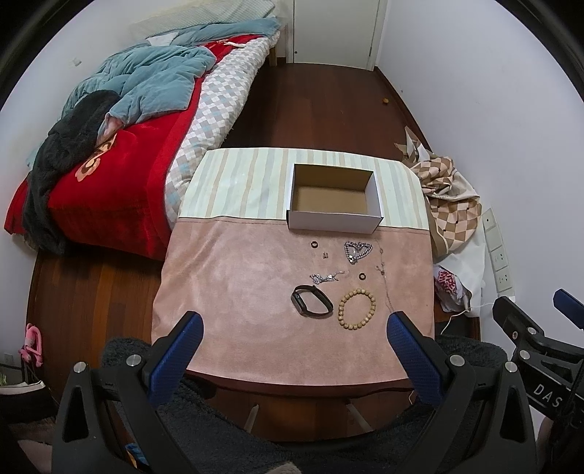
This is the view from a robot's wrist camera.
As seen in the photo, which lies farther from the camera: the surface at (236, 136) or the surface at (188, 229)?
1. the surface at (188, 229)
2. the surface at (236, 136)
-> 2.
Which lies at a shorter distance from the camera: the pink cloth near (234, 292) or the surface at (303, 199)?
1. the pink cloth near (234, 292)
2. the surface at (303, 199)
-> 1.
Depth ordering question: the surface at (379, 164) in front of the surface at (455, 164) relative to the camera?
1. Yes
2. No
-> 1.
In this picture, how far from the camera is the surface at (144, 326)?
1. 75.9 cm
2. 36.3 cm
-> 1.
So how far is the pink cloth near (234, 292) from the surface at (236, 136)?
1. 60.8 cm
2. 112.3 cm
-> 2.
I need the actual distance from the surface at (455, 164) to the surface at (379, 164), not the on-screen one.
1. 41.6 cm
2. 75.0 cm
-> 2.
Depth reading at the surface at (161, 160)?
1. 46.5 cm
2. 19.9 cm
3. 71.1 cm
4. 30.4 cm
-> 1.
